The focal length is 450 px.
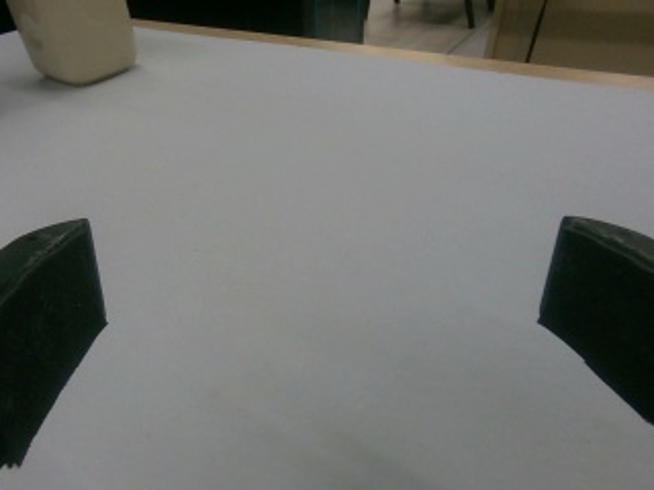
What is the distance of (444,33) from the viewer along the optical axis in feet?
10.08

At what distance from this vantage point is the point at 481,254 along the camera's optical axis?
0.676 ft

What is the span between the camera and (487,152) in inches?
11.02

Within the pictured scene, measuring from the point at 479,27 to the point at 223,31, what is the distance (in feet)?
10.07

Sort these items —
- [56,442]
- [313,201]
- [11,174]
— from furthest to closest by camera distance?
[11,174], [313,201], [56,442]

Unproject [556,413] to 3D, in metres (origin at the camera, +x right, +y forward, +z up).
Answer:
(0.072, 0.146, -0.053)

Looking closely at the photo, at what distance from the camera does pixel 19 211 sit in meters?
0.24

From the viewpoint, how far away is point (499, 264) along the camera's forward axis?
0.20 meters

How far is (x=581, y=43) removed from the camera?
1361 mm

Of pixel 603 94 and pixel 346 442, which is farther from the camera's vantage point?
pixel 603 94

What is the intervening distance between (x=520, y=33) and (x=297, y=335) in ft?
5.11

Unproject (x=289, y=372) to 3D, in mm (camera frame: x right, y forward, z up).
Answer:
(-14, 158, -46)

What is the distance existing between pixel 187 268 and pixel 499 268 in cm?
13.9

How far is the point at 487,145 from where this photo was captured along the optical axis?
0.939 feet

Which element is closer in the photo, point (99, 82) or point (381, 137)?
point (381, 137)

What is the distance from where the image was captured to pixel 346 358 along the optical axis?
0.534 ft

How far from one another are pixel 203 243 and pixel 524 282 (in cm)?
14.5
